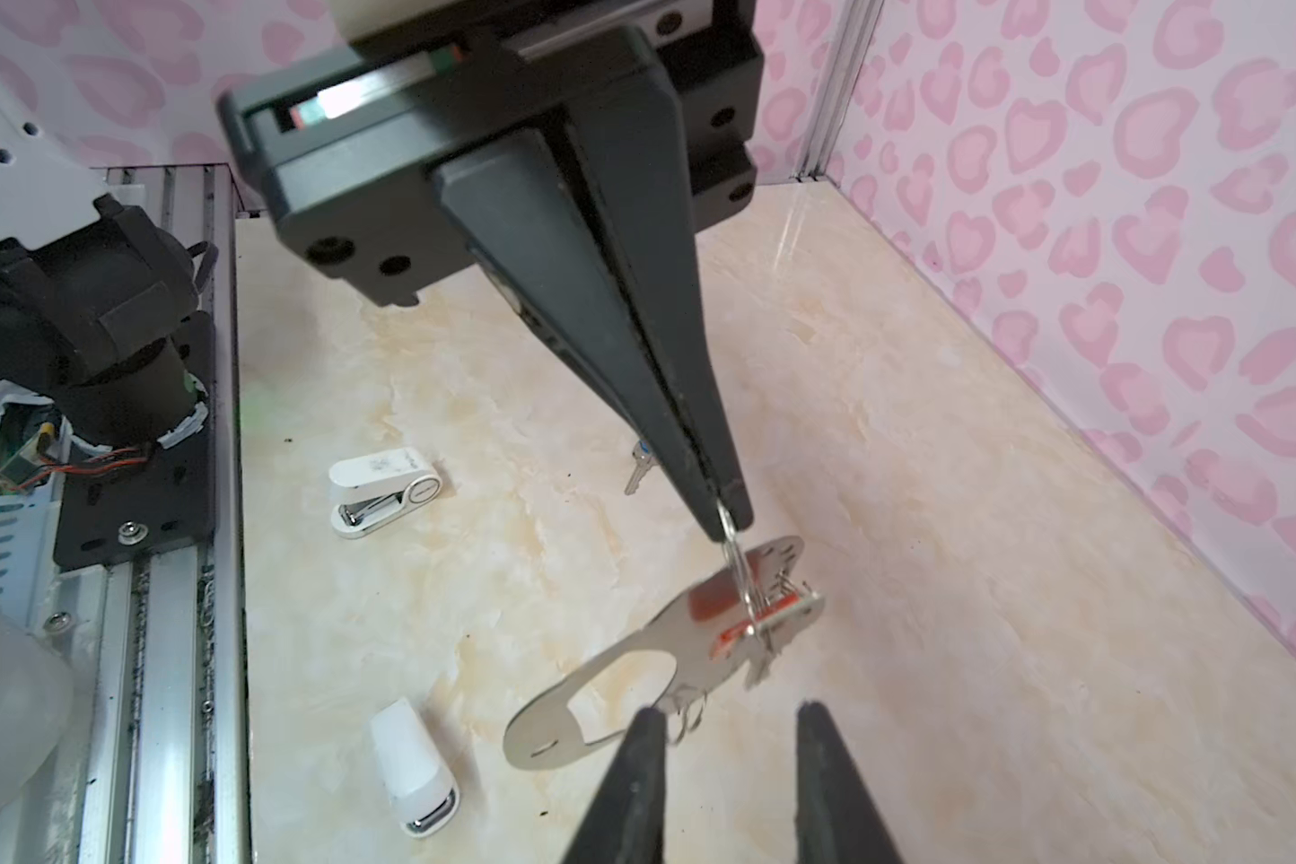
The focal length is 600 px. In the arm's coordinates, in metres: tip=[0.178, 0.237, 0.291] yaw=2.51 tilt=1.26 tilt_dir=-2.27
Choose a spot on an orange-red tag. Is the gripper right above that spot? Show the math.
Orange-red tag: pixel (759, 627)
Spot straight below the gripper: below the picture
Offset right in the picture ≈ 0.012 m
Offset up in the picture ≈ 0.027 m
Picture right, in the arm's axes = (cos(yaw), sin(yaw)) = (cos(2.51), sin(2.51)) = (-0.807, 0.590)
Picture up, in the arm's axes = (-sin(yaw), cos(yaw)) = (-0.590, -0.807)
Move = offset right * picture right + offset up * picture up = 0.012 * (-0.807, 0.590) + 0.027 * (-0.590, -0.807) = (-0.026, -0.015) m
Target = tip + move = (0.178, 0.237) + (-0.026, -0.015) = (0.152, 0.222) m
Length of the move = sqrt((-0.026)^2 + (-0.015)^2) = 0.030 m
Lined up (within 0.02 m)? 0.030 >= 0.02, so no
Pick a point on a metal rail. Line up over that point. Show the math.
Metal rail: pixel (171, 693)
Spot straight below the gripper: below the picture
Offset right in the picture ≈ -0.240 m
Offset up in the picture ≈ 0.092 m
Picture right, in the arm's axes = (cos(yaw), sin(yaw)) = (cos(2.51), sin(2.51)) = (-0.807, 0.590)
Picture up, in the arm's axes = (-sin(yaw), cos(yaw)) = (-0.590, -0.807)
Move = offset right * picture right + offset up * picture up = -0.240 * (-0.807, 0.590) + 0.092 * (-0.590, -0.807) = (0.139, -0.216) m
Target = tip + move = (0.178, 0.237) + (0.139, -0.216) = (0.317, 0.021) m
Length of the move = sqrt(0.139^2 + (-0.216)^2) = 0.257 m
Already lined up (within 0.02 m)? 0.257 >= 0.02, so no
